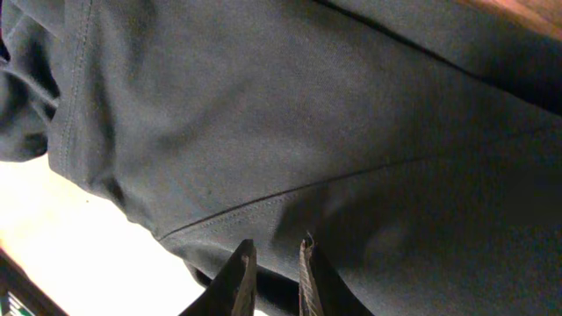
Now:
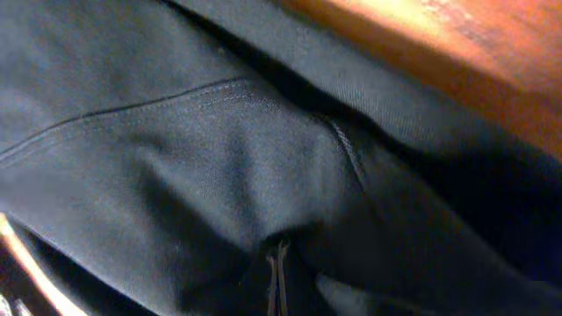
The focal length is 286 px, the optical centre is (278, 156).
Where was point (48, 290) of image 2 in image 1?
[42, 280]
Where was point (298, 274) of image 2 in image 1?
on the gripper
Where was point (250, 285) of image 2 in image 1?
on the gripper
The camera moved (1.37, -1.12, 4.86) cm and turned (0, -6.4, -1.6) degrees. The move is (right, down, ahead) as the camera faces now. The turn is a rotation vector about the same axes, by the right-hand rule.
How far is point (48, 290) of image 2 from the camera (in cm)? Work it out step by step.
In image 1: (42, 280)
Lens distortion: small
With the camera's turn undone = (42, 280) rotated by (0, 6.4, 1.6) degrees = (88, 264)
Disparity in x = 88 - 48 = 40 px
Pixels from centre = 88 - 278 = -190 px
Depth = (focal length · move right - pixels from centre · move ahead) / disparity = (286 · 1.37 - (-190) · 4.86) / 40 = (391.82 - (-923.4)) / 40 = 1315.22 / 40 = 32.9 cm
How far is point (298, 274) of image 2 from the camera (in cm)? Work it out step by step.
In image 1: it moves with the camera, so can't triangulate
Depth by eye ≈ 7.2 cm
